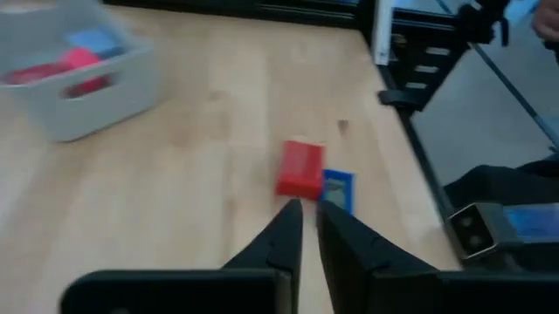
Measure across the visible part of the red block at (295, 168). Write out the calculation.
Real size ≈ 4.3 cm
Edges: (280, 166), (322, 173)
Size in the image = √((322 - 280)² + (173 - 166)²) = 43 px
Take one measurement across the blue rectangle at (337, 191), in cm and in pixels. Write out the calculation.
Real size ≈ 3.1 cm
Edges: (322, 190), (352, 193)
Size in the image = √((352 - 322)² + (193 - 190)²) = 30 px
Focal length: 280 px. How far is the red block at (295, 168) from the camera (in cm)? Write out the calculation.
Distance from the camera = focal length × real size / size in the image = 280 × 4.3 / 43 = 28.0 cm
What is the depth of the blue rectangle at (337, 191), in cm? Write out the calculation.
Distance from the camera = focal length × real size / size in the image = 280 × 3.1 / 30 = 28.9 cm
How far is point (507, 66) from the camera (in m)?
2.285
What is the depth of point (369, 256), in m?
0.063
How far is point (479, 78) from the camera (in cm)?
212.5
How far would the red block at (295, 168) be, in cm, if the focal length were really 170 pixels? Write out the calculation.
Distance from the camera = focal length × real size / size in the image = 170 × 4.3 / 43 = 17.0 cm
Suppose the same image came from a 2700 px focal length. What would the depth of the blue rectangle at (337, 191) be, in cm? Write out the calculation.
Distance from the camera = focal length × real size / size in the image = 2700 × 3.1 / 30 = 279.0 cm
